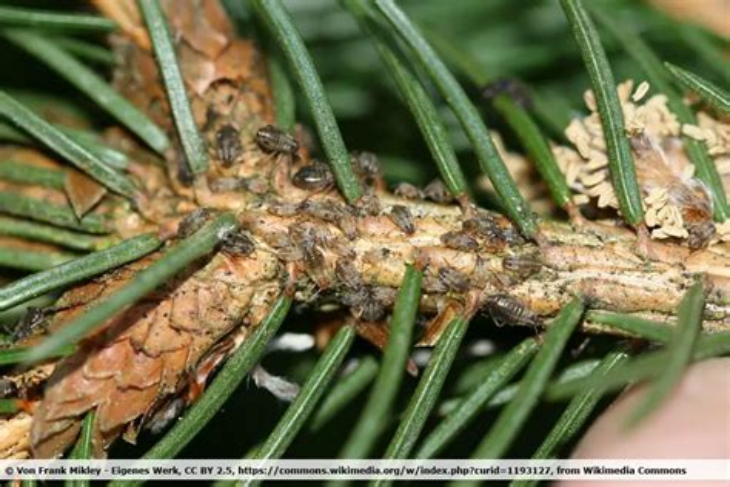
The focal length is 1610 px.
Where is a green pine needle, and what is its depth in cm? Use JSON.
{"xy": [137, 285], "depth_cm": 7.9}
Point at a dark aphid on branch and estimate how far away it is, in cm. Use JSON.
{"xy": [331, 214], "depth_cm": 9.6}
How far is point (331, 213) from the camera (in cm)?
9.6
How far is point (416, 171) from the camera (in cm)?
11.7
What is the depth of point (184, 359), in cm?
9.2
